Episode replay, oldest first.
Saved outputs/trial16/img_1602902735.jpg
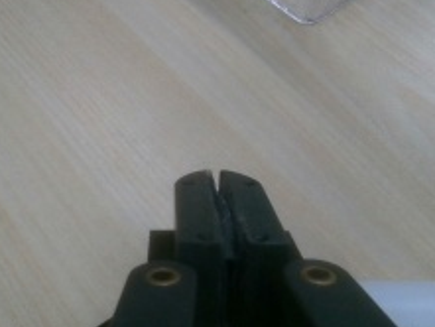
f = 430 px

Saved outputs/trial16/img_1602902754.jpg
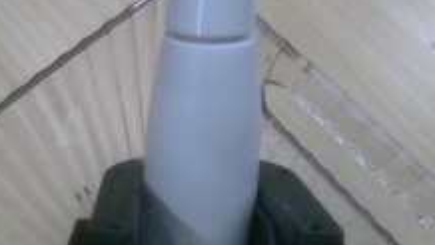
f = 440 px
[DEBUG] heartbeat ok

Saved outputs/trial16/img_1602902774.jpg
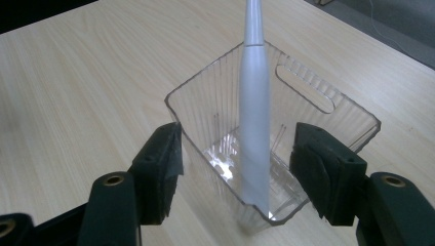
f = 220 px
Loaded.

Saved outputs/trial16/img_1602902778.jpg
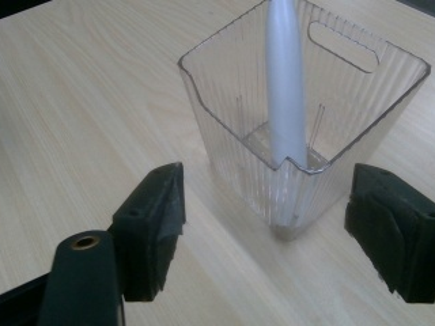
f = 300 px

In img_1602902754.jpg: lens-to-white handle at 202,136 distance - 7.9 centimetres.
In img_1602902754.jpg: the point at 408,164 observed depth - 22.3 centimetres.
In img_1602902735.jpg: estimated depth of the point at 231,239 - 8.5 centimetres.
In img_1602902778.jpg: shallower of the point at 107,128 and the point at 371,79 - The point at 371,79.
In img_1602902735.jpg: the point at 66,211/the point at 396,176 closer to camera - The point at 66,211.
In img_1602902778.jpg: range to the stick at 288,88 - 17.5 centimetres.
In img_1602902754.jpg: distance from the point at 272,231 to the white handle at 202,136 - 2.3 centimetres.
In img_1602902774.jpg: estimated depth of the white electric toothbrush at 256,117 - 16.2 centimetres.
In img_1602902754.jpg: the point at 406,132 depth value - 23.2 centimetres.
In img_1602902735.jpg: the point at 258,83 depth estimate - 17.3 centimetres.
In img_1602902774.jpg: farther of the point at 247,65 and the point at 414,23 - The point at 414,23.
